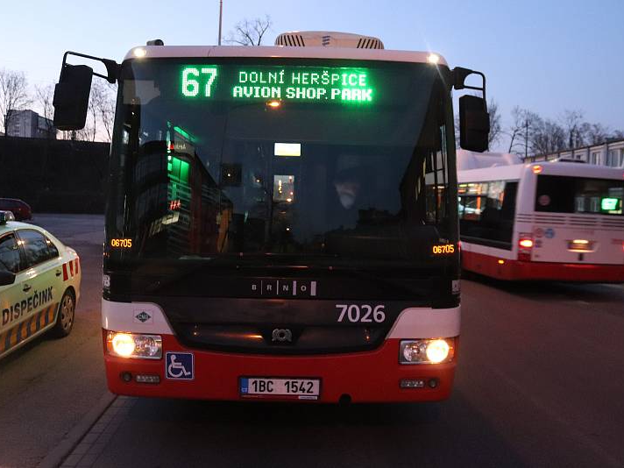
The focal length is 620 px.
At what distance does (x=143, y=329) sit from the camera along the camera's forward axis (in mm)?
4387

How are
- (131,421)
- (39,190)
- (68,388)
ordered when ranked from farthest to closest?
(39,190) > (68,388) > (131,421)

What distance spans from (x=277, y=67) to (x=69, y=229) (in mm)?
34902

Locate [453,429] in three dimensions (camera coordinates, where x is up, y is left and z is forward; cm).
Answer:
(-161, -117, 517)

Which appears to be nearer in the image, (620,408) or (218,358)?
(218,358)

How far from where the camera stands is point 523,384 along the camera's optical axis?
674cm

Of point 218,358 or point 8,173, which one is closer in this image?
point 218,358

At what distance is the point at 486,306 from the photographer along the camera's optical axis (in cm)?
1278

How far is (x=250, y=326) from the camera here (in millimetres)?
4371

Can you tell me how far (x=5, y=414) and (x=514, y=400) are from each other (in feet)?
15.2

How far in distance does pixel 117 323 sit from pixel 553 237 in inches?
455

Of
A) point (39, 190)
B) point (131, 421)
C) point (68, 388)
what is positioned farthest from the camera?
point (39, 190)

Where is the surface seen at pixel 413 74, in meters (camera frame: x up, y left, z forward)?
(1.18, -0.75, 4.63)

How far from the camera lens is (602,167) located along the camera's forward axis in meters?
14.2

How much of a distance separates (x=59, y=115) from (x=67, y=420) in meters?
2.49

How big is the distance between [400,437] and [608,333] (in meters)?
6.67

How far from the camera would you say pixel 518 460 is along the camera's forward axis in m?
4.51

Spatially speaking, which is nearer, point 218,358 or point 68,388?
point 218,358

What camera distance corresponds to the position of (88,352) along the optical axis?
24.8 feet

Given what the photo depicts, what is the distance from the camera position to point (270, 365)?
14.3ft

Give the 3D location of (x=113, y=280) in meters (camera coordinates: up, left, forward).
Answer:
(-0.33, 1.41, 4.40)

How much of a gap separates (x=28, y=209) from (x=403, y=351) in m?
41.6

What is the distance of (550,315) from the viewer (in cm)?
1194
